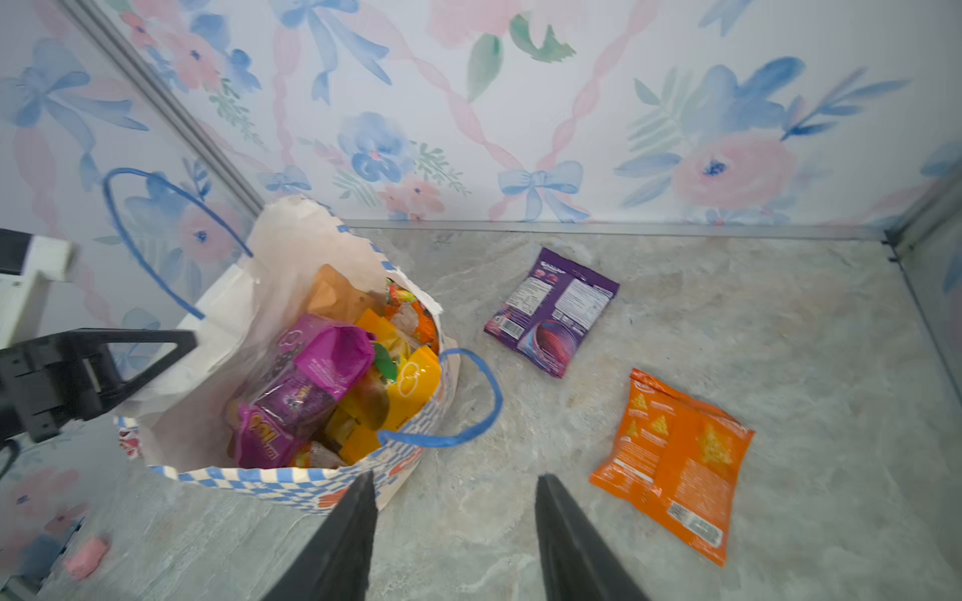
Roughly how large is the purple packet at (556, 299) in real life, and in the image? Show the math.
Actual size ~ 16.7 cm
Edges: (522, 353), (579, 265)
Size in the image = sqrt((579 - 522)**2 + (353 - 265)**2) = 105 px
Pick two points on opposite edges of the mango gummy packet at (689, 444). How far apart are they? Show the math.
Actual size ~ 13.9 cm
Edges: (653, 518), (709, 404)
Size in the image = sqrt((709 - 653)**2 + (518 - 404)**2) = 127 px
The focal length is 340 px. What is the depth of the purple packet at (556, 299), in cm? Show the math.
Depth = focal length * actual size / size in the image = 340 * 16.7 / 105 = 54.1 cm
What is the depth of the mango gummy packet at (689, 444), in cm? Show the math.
Depth = focal length * actual size / size in the image = 340 * 13.9 / 127 = 37.2 cm
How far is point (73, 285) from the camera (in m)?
0.561
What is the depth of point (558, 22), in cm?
41.0
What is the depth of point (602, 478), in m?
0.385
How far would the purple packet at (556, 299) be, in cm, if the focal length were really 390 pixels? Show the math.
Depth = focal length * actual size / size in the image = 390 * 16.7 / 105 = 62.0 cm
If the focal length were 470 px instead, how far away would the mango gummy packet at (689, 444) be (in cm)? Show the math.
Depth = focal length * actual size / size in the image = 470 * 13.9 / 127 = 51.4 cm
